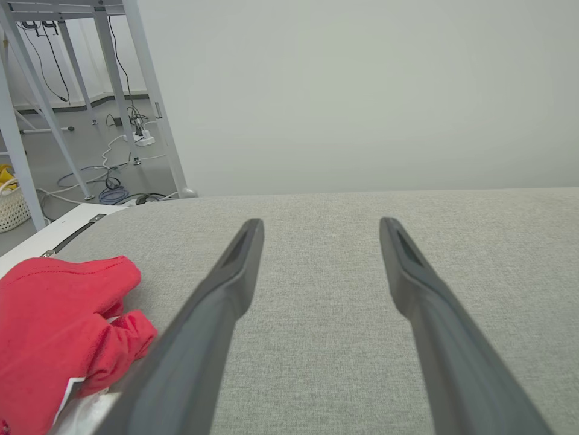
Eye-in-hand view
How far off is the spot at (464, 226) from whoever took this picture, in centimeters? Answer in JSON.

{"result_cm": 35.5}

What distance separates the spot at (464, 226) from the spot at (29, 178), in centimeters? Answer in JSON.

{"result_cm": 117.0}

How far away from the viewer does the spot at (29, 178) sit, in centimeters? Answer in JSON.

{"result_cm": 92.3}

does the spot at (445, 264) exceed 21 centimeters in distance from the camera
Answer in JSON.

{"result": true}

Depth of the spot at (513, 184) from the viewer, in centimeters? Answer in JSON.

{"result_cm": 65.9}

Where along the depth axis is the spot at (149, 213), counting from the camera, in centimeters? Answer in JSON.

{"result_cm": 46.1}

